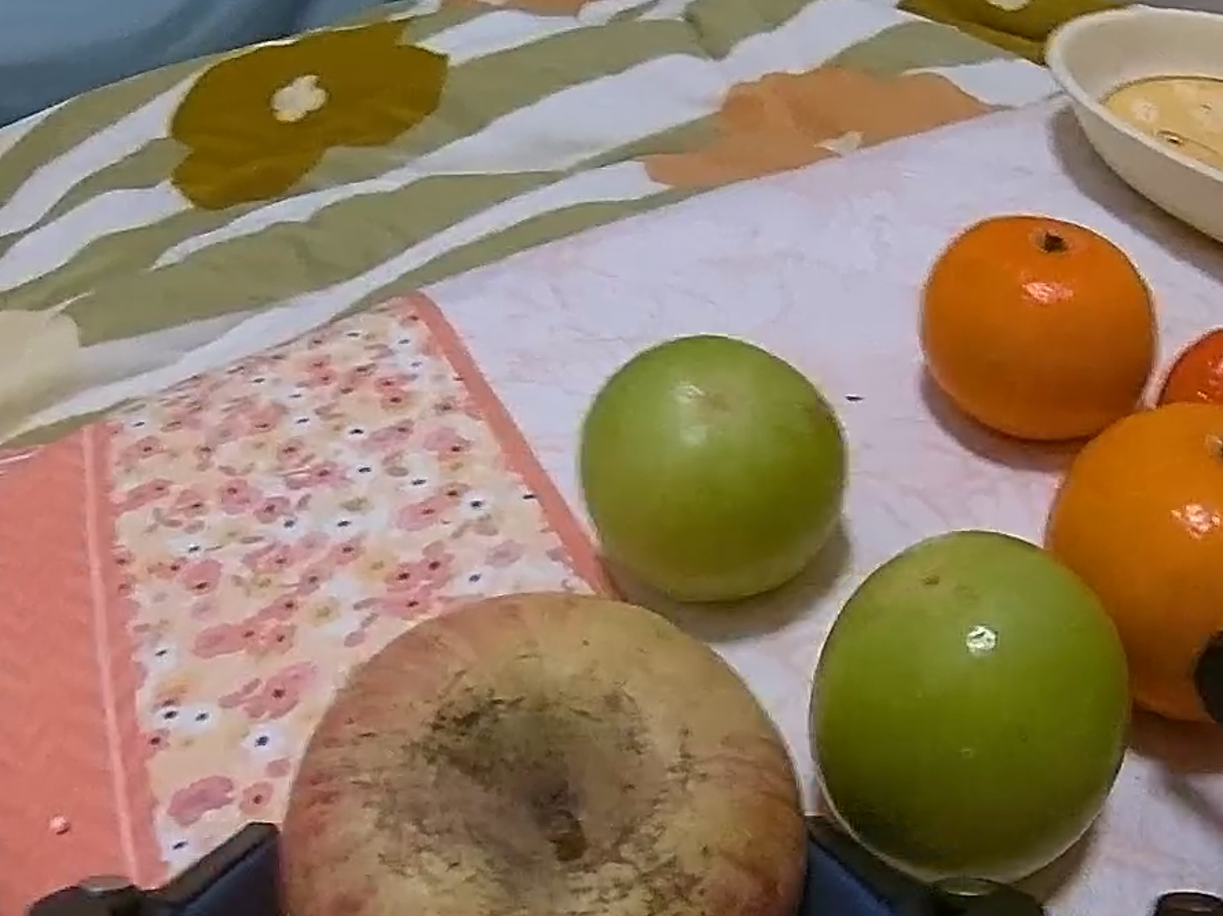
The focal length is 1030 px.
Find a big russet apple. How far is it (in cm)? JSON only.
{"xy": [544, 842], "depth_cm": 11.4}
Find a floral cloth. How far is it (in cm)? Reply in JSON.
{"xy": [275, 476], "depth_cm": 26.4}
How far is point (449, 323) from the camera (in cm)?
29.4
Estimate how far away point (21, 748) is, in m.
0.215
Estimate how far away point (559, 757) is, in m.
0.120
